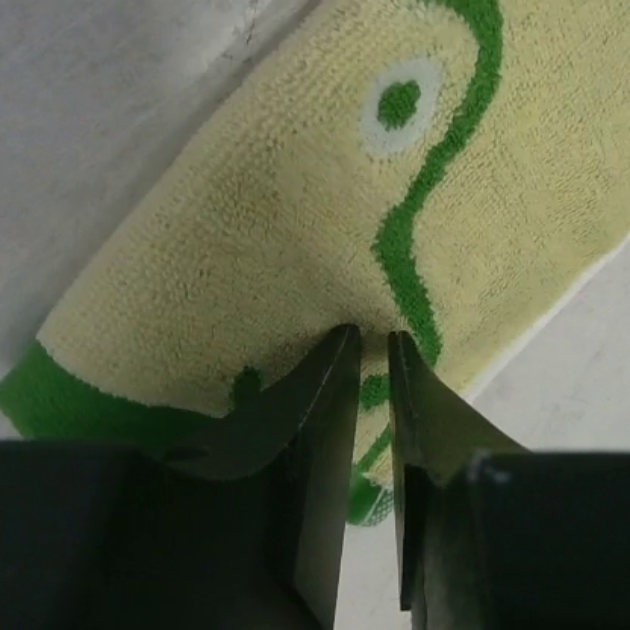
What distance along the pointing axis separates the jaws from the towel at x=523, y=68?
It's 3.5 cm.
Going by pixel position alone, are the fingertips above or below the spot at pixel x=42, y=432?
The fingertips appear above the spot at pixel x=42, y=432 in the image.
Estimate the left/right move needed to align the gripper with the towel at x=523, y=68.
3.3 cm right, more or less.
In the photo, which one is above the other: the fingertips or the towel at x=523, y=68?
The towel at x=523, y=68 appears above the fingertips in the photo.
